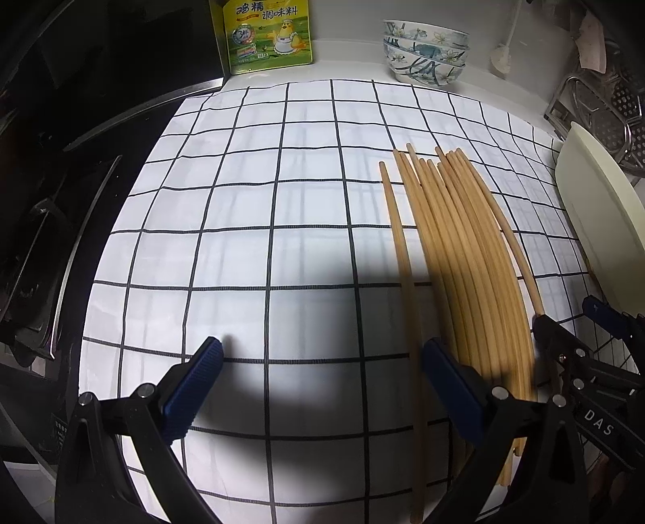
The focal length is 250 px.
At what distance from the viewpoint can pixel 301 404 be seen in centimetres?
10.6

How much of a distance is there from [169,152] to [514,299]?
301mm

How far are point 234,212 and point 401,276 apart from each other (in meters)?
0.112

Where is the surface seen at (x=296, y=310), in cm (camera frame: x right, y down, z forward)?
(-1.3, 2.1, 12.7)

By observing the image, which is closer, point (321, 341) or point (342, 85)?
point (321, 341)

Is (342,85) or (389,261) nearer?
(389,261)

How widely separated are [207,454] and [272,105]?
286 mm

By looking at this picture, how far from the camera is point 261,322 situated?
12.3 centimetres

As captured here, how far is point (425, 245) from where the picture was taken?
0.143m

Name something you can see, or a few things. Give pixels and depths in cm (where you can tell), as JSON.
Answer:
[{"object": "yellow seasoning bag", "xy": [267, 34]}, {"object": "dark stove", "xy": [48, 169]}, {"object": "checked cloth", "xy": [262, 210], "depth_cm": 15.3}]

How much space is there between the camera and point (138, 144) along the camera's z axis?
0.676ft

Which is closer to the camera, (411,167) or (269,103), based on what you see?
(411,167)

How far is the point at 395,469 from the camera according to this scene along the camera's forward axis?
0.297 feet

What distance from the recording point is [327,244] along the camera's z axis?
0.144 m

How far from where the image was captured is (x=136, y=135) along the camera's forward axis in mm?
218

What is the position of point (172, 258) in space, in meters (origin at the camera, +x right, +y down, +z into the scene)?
(-0.095, -0.008, 0.136)

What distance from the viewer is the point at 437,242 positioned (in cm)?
14.3

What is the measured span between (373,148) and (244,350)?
0.575ft
